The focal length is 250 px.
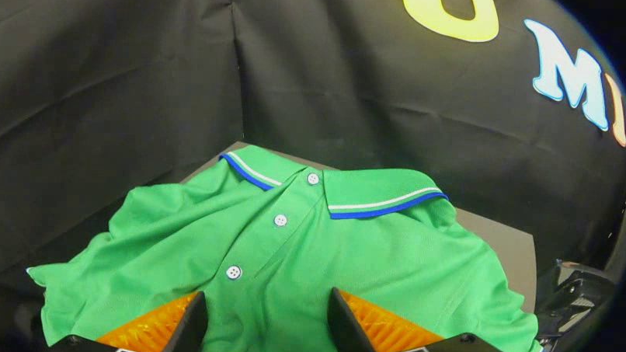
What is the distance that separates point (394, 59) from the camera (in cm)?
61.2

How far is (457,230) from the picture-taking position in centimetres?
16.4

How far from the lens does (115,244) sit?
128 mm

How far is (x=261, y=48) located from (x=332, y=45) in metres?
0.207

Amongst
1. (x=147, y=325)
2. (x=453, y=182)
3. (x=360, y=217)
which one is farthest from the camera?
(x=453, y=182)

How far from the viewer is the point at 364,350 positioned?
0.244 ft

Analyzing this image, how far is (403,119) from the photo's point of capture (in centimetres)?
69.6

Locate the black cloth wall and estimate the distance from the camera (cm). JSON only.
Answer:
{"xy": [79, 80], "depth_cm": 32.2}

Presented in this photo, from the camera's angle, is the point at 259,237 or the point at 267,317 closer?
the point at 267,317

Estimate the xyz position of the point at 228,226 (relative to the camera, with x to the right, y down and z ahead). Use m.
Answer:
(-0.057, 0.039, 0.162)

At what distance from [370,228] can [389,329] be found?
90 millimetres

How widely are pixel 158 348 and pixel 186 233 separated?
0.101 meters

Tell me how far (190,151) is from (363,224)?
627 millimetres

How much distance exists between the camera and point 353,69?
66.8cm

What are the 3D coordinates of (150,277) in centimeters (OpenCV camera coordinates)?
(-10.0, 7.2, 12.2)

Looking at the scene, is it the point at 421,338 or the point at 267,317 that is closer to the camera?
the point at 421,338

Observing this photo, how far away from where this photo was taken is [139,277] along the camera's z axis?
0.119 m

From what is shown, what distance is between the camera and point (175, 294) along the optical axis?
119 millimetres
